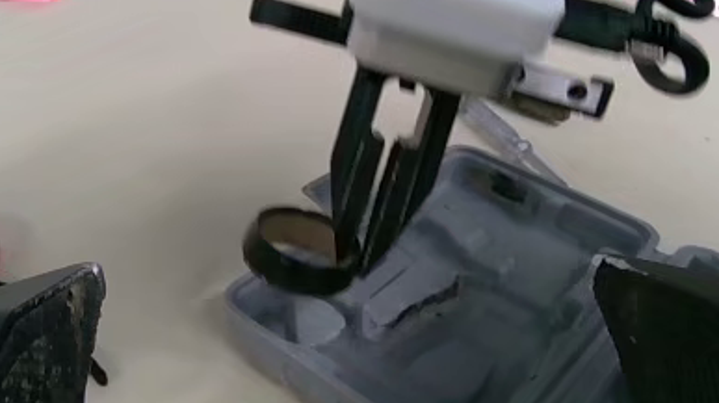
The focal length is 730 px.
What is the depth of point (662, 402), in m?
0.09
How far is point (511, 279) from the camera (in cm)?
33.8
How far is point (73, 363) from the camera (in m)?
0.09
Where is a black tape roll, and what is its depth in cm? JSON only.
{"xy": [270, 260], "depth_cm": 25.5}
